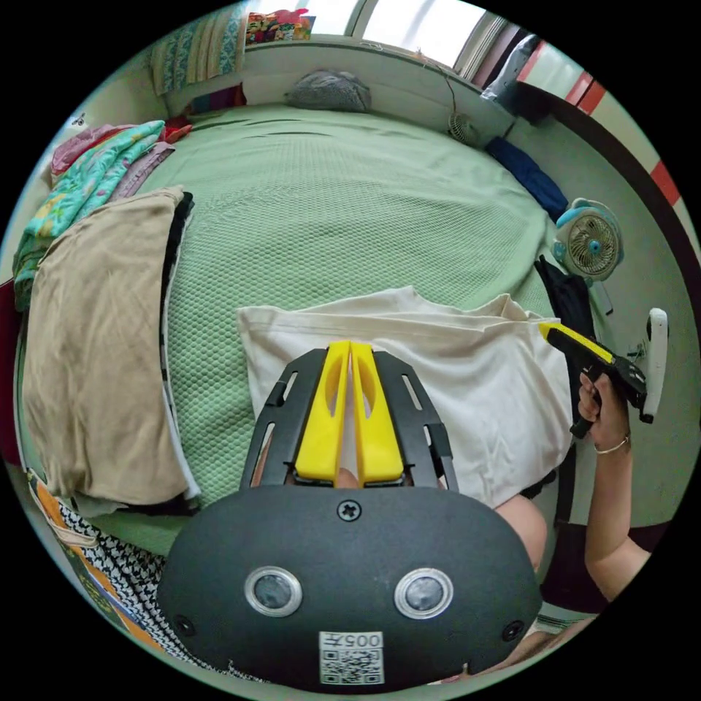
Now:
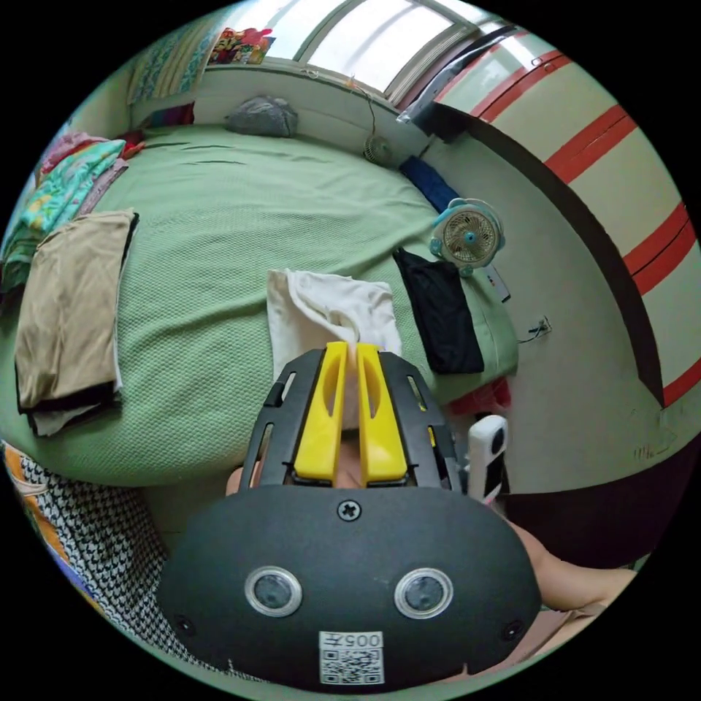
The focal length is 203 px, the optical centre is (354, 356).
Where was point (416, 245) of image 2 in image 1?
[545, 251]
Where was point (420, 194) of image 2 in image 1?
[516, 180]
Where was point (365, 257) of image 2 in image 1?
[520, 269]
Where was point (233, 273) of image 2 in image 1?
[369, 290]
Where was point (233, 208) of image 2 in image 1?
[339, 185]
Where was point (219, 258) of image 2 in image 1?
[340, 261]
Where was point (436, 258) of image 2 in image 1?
[562, 268]
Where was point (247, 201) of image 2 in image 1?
[355, 177]
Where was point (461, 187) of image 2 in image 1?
[559, 176]
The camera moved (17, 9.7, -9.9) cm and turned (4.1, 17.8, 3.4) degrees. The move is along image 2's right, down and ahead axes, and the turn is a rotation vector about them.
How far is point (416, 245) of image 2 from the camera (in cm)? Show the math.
Same point in image 1: (545, 251)
Lens distortion: too large to triangulate
Depth ≈ 67.2 cm
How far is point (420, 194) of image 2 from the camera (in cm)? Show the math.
Same point in image 1: (516, 180)
Lens distortion: too large to triangulate
Depth ≈ 106.7 cm
